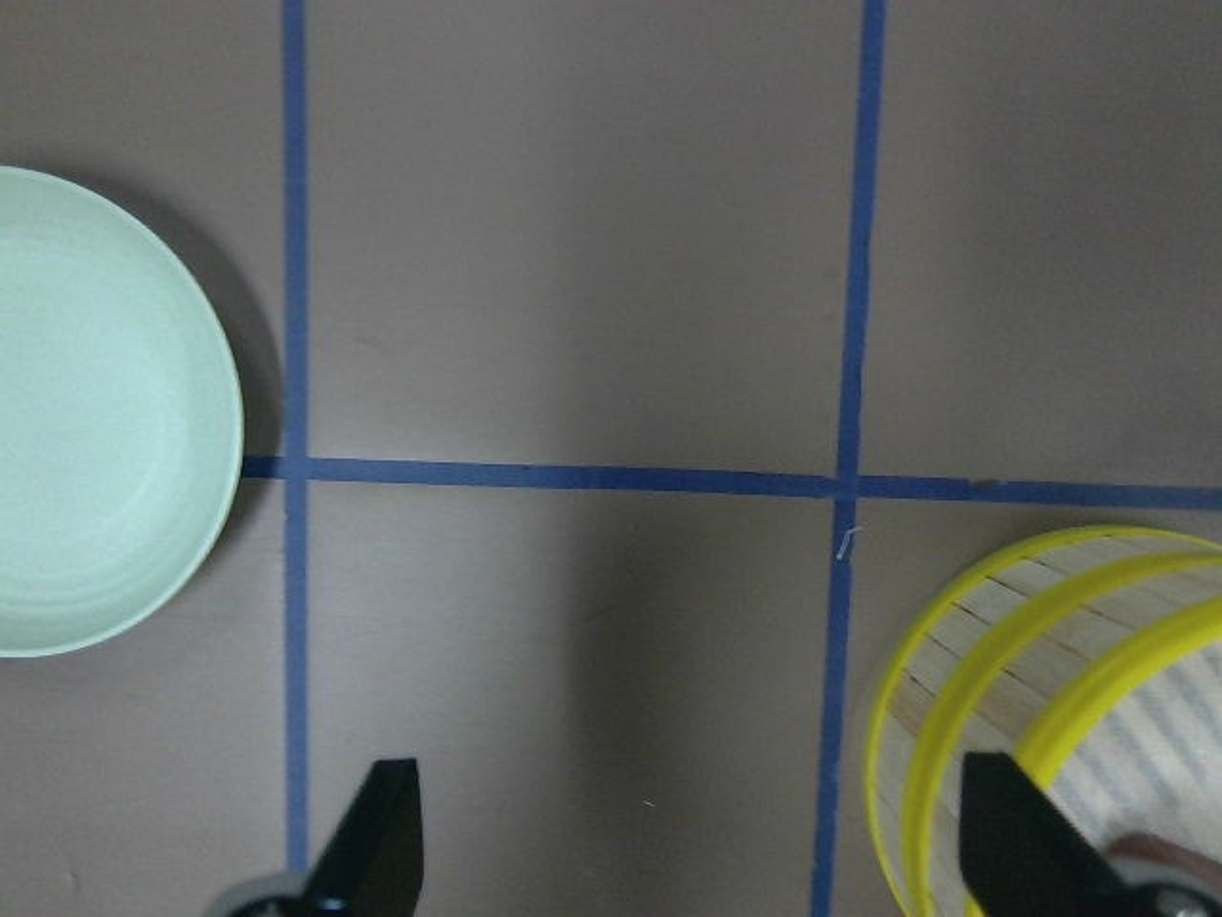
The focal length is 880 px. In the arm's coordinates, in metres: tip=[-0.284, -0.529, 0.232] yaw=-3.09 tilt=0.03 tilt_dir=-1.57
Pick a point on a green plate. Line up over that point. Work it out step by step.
Green plate: pixel (121, 402)
Spot straight below the gripper: (643, 551)
Error right in the image ≈ -0.227 m
Error up in the image ≈ 0.069 m
Image right, in the arm's axes = (cos(yaw), sin(yaw)) = (cos(-3.09), sin(-3.09)) = (-0.999, -0.052)
Image up, in the arm's axes = (-sin(yaw), cos(yaw)) = (0.052, -0.999)
Move = error right × image right + error up × image up = -0.227 × (-0.999, -0.052) + 0.069 × (0.052, -0.999) = (0.230, -0.057) m
New position = tip + move = (-0.284, -0.529) + (0.230, -0.057) = (-0.054, -0.586) m
Distance to move = √(0.230² + (-0.057)²) = 0.237 m
Lined up before moving (within 0.02 m)? 0.237 ≥ 0.02, so no
